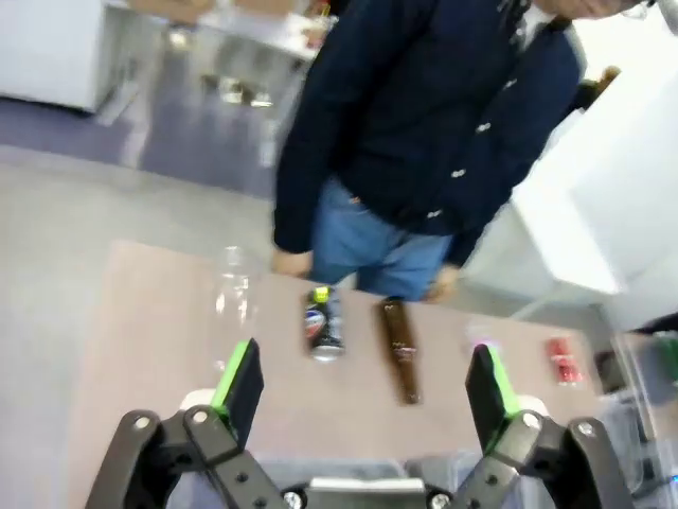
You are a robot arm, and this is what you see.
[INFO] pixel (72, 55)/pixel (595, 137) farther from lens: Pixel (595, 137)
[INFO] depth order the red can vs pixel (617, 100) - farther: Pixel (617, 100)
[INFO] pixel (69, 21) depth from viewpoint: 1.27m
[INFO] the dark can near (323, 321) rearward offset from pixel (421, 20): 0.15m
